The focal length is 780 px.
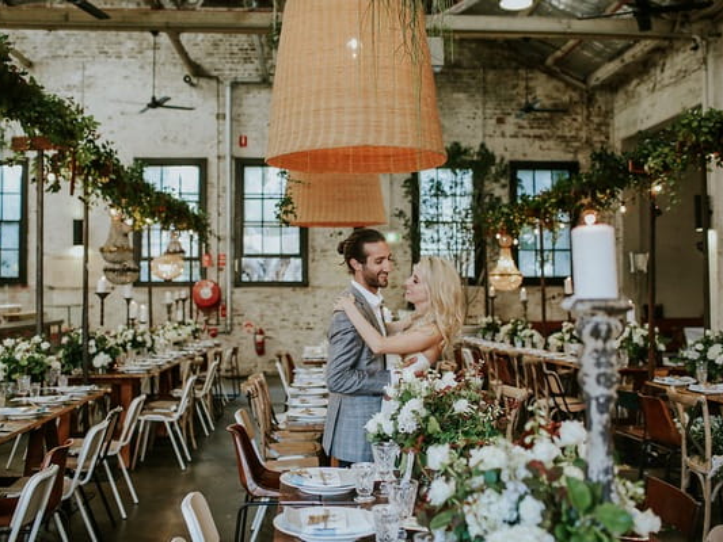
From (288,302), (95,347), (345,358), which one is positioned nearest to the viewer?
(345,358)

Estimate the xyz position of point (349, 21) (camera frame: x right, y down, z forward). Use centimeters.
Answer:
(-3, -67, 210)

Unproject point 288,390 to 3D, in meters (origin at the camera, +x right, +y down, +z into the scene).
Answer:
(-0.68, 1.12, 7.31)

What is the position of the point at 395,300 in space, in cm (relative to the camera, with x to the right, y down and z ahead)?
(65, 56, 1510)

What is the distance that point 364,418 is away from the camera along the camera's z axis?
3.43 metres

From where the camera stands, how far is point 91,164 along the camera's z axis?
24.5 ft

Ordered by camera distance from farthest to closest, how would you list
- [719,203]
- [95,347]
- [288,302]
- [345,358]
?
[288,302] > [719,203] > [95,347] > [345,358]

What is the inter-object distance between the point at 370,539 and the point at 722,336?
5195 mm

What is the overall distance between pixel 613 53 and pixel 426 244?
15.7 ft

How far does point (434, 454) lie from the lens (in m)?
1.85

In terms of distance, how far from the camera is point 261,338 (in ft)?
48.2

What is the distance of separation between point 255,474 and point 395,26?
110 inches

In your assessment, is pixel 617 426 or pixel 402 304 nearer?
pixel 617 426

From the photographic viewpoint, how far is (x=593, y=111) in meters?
15.3

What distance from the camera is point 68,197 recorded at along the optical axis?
582 inches

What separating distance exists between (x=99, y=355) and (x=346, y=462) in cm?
480

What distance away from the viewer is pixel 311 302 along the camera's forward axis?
14.9m

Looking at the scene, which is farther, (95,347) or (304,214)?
(95,347)

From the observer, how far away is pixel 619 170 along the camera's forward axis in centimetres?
893

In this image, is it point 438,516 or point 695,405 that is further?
point 695,405

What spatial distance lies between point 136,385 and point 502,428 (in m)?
5.23

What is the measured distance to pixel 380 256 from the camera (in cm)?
364

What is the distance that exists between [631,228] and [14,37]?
40.3 ft
